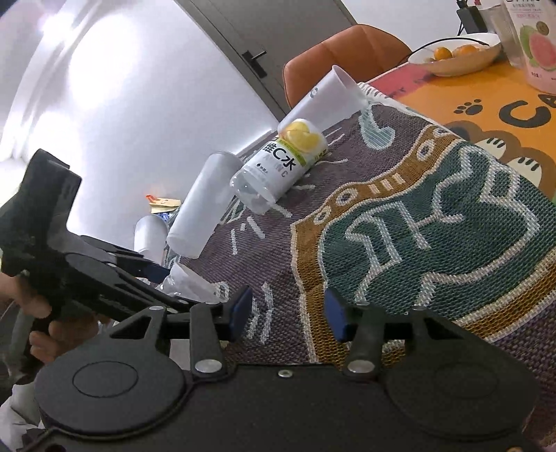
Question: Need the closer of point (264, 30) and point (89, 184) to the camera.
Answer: Point (264, 30)

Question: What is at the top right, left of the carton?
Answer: A shallow bowl holding orange fruit

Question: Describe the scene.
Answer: A black gripper reaches over a table covered with dark, patterned woven cloth. Several pale cups or containers and a labelled bottle lie along the far edge, and a hand is visible at the left. A brown chair, a shallow bowl of fruit and part of a carton are in the background.

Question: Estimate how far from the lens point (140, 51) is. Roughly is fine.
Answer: 136 cm

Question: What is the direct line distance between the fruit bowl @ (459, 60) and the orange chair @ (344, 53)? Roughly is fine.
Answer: 58 cm

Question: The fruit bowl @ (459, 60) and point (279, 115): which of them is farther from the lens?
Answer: Point (279, 115)

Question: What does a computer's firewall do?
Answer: Filters network traffic

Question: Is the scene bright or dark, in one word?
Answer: Bright

